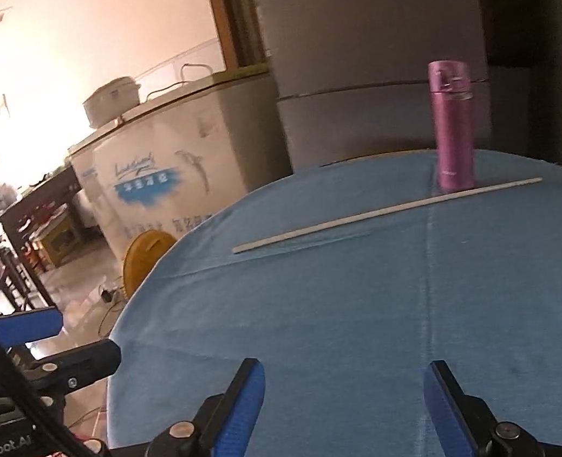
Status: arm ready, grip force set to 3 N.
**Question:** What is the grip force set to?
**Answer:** The grip force is set to 3 N.

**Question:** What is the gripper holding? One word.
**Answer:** Nothing

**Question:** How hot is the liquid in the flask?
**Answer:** I can't tell from the photo whether it holds any liquid or how hot it might be.

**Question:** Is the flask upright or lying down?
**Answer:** Standing upright

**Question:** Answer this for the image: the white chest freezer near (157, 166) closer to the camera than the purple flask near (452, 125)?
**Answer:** no

